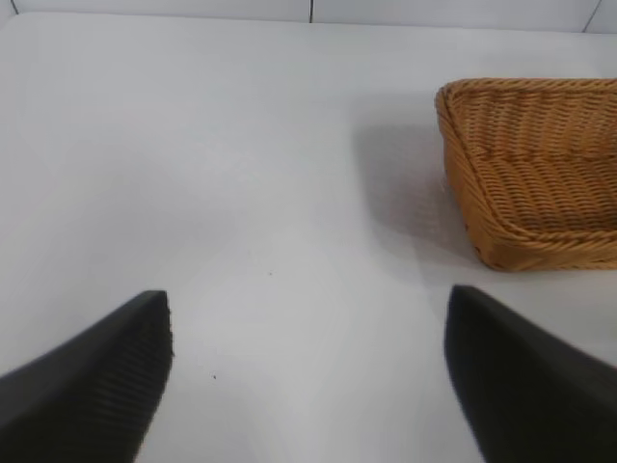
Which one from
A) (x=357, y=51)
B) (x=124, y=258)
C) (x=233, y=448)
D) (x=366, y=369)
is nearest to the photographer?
(x=233, y=448)

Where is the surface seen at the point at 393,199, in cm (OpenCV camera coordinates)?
(7.9, -1.9, 49.6)

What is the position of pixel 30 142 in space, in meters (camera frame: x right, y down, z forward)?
(-0.289, -0.078, 0.511)

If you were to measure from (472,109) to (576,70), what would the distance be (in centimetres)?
27.9

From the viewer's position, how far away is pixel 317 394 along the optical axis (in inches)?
14.35

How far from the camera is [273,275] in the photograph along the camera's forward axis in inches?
16.86

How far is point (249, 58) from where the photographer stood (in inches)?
24.90

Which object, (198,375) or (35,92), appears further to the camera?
(35,92)

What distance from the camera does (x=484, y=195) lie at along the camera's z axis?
1.294 feet

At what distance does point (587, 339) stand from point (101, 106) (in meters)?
0.529

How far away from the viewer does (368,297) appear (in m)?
0.421

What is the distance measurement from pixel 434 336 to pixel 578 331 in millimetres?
123

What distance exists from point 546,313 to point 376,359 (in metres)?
0.155

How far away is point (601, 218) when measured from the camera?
0.474m

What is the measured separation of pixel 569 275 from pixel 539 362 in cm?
41.5

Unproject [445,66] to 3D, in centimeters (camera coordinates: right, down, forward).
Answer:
(17.1, -19.9, 65.3)

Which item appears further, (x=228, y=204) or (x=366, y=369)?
(x=228, y=204)

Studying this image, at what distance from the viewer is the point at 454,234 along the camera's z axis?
472mm

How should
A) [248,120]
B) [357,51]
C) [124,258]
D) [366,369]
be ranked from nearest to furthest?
1. [366,369]
2. [124,258]
3. [248,120]
4. [357,51]

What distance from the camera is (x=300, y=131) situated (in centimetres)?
55.1

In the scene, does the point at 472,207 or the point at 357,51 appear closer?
the point at 472,207

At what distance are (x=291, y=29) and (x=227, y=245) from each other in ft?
1.223

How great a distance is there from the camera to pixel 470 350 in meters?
0.109
